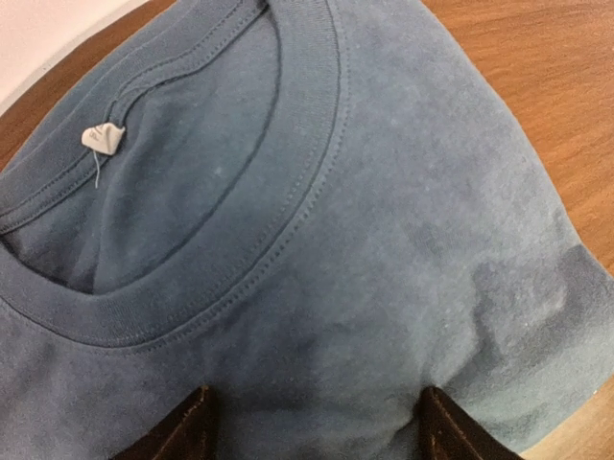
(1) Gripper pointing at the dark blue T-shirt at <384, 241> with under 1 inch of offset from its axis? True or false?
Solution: False.
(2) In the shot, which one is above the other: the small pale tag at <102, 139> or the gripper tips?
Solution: The small pale tag at <102, 139>.
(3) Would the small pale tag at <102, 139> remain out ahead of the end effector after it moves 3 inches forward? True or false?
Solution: False.
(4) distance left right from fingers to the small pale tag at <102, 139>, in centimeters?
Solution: Left 8.0 centimeters.
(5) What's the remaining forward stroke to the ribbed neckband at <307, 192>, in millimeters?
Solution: 31 millimeters.
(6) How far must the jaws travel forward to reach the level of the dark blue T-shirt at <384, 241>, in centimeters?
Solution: 2.4 centimeters.
